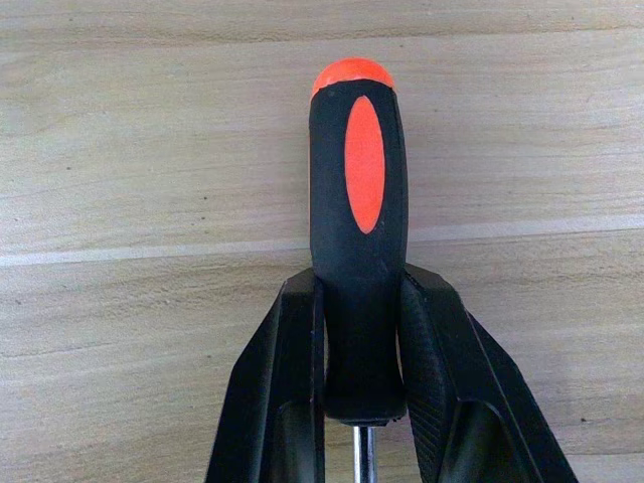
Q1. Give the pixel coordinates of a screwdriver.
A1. column 358, row 231

